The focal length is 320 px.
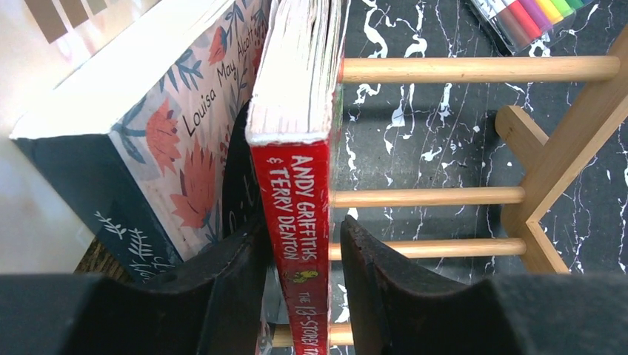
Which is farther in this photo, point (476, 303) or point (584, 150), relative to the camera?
point (584, 150)

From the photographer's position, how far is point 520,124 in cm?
28.0

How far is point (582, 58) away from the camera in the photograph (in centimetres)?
19.1

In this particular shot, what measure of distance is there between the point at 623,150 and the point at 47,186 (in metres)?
0.455

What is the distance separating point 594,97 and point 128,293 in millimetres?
275

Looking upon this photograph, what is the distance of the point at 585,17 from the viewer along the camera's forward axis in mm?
321

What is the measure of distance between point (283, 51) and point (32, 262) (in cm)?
8.2

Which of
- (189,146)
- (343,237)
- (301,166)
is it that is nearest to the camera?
(301,166)

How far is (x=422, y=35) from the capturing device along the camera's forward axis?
319 millimetres

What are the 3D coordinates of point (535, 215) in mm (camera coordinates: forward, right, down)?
(267, 192, 29)

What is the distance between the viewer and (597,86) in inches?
7.99

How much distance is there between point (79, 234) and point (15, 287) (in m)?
0.063

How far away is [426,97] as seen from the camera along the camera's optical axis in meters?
0.318

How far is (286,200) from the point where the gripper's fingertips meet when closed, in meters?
0.066

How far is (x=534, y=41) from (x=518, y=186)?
0.152 metres

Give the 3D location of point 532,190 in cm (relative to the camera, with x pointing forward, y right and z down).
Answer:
(26.7, 18.8, 0.8)

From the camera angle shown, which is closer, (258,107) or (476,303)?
(476,303)

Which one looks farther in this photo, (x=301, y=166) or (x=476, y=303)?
(x=301, y=166)

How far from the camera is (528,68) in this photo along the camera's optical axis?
18.9 cm

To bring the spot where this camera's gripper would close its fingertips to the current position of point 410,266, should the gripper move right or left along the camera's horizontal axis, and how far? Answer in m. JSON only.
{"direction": "right", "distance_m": 0.029}

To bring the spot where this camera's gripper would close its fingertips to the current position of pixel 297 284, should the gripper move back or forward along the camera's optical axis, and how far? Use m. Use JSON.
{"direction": "back", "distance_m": 0.038}

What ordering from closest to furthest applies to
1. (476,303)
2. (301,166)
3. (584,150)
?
(476,303), (301,166), (584,150)

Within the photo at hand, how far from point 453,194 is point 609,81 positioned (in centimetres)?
12.3

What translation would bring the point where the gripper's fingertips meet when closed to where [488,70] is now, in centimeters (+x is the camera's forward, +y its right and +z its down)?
(3.9, 10.9, -8.3)

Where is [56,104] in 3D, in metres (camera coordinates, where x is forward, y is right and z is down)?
(0.076, -0.060, -0.018)

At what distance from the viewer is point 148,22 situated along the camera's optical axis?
0.353ft

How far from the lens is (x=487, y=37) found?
12.59 inches
